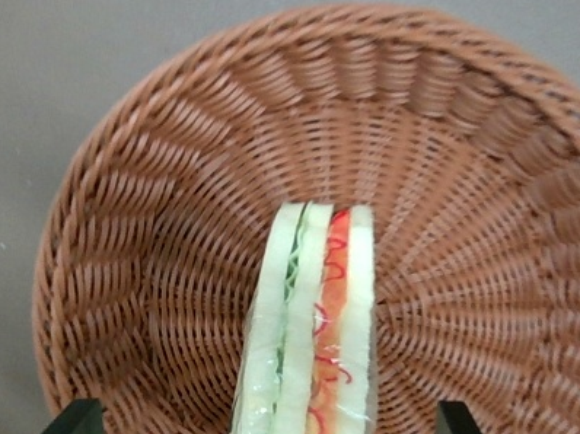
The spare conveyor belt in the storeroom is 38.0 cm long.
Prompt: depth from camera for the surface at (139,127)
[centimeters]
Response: Around 25.4 cm.

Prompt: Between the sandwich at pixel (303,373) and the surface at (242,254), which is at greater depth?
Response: The surface at (242,254).

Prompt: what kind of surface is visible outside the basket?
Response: a plain grey surface

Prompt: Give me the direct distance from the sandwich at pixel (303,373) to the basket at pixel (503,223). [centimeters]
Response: Around 13.6 cm.

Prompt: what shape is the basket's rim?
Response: The rim is round.

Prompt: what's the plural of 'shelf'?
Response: The plural of 'shelf' is 'shelves'.

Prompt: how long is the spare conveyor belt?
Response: 38.0 cm

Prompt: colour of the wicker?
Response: reddish brown

